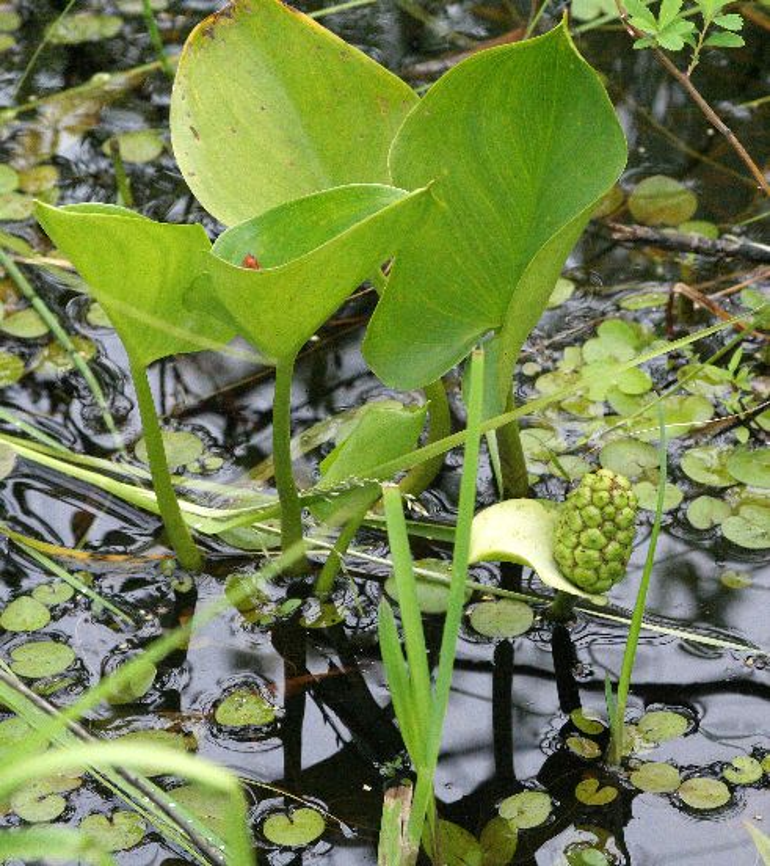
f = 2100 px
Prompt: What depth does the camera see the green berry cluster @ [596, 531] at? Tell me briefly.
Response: 544 mm.

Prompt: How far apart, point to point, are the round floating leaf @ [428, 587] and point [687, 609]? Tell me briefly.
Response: Looks like 74 mm.

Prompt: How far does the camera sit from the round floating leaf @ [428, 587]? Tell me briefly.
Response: About 604 mm.

